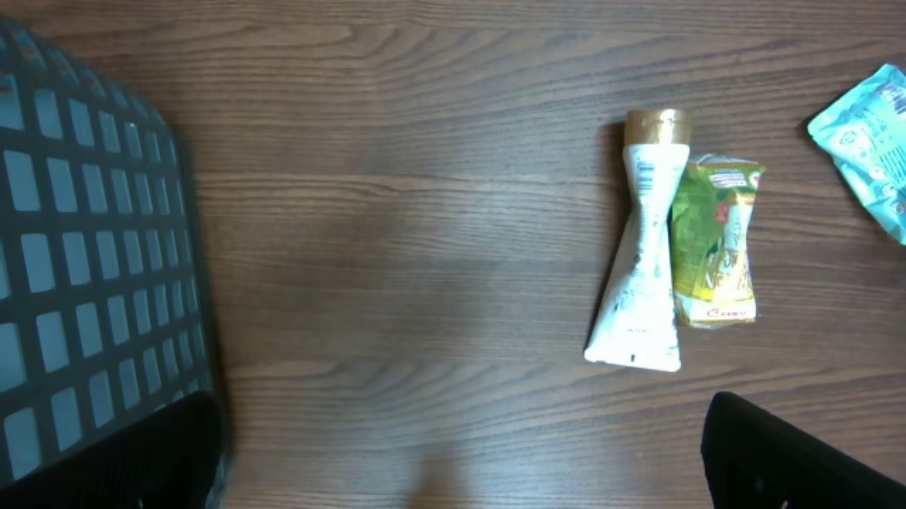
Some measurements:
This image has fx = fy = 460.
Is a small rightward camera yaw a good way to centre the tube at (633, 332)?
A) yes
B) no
A
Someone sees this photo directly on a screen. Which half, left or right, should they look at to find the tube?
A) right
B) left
A
